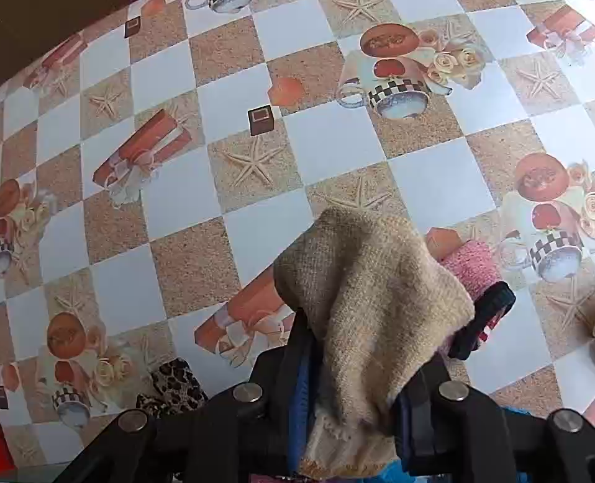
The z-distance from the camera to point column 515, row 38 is 28.0 cm.
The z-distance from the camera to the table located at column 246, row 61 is 31.4 cm.
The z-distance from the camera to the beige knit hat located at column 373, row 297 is 9.2 cm.
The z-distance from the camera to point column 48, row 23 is 48.3 cm.
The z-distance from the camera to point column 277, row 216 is 28.2 cm.
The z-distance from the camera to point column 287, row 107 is 29.8 cm.
